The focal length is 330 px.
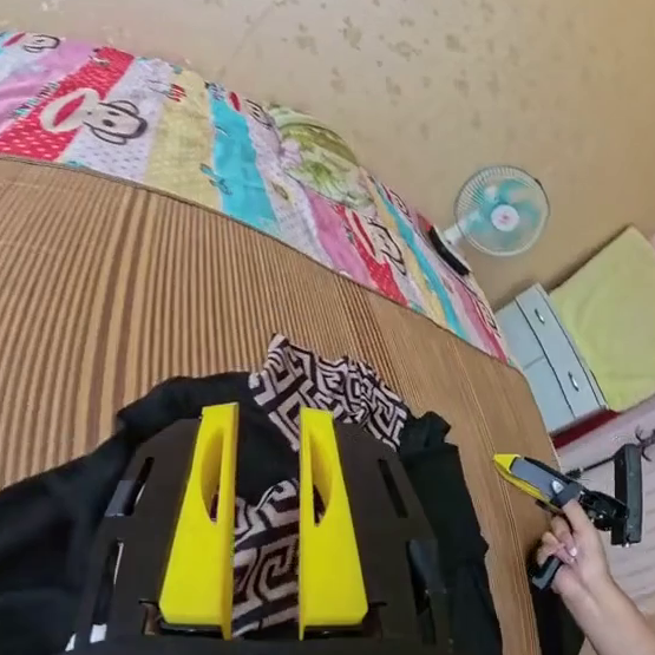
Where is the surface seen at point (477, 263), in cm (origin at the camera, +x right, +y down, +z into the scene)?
(84.3, -38.8, 182.6)

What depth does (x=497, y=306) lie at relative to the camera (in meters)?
2.175

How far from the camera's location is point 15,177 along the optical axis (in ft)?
0.825

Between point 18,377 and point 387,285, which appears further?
point 387,285

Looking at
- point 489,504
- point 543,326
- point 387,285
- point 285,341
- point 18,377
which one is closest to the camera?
point 18,377

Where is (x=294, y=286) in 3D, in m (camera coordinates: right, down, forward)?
(-0.043, -0.056, 0.452)

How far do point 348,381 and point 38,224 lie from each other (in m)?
0.378

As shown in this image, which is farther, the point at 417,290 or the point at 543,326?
the point at 543,326

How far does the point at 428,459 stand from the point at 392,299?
0.349 metres

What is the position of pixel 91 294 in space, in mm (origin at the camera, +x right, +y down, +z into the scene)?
(-194, -39, 238)

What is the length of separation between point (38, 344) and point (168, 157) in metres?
0.390

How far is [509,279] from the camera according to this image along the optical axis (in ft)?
6.559

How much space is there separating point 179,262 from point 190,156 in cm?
28.8

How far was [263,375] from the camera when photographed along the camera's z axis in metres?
0.281

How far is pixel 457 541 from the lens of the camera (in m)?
0.354

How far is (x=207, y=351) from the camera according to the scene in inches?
11.22

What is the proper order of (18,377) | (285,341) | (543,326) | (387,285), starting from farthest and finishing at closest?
(543,326), (387,285), (285,341), (18,377)

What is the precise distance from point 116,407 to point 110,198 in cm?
26.1

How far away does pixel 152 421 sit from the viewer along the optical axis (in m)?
0.195

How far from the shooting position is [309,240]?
23.25 inches

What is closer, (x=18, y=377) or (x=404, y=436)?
(x=18, y=377)

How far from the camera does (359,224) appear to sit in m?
0.818

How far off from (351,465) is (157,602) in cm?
6.4
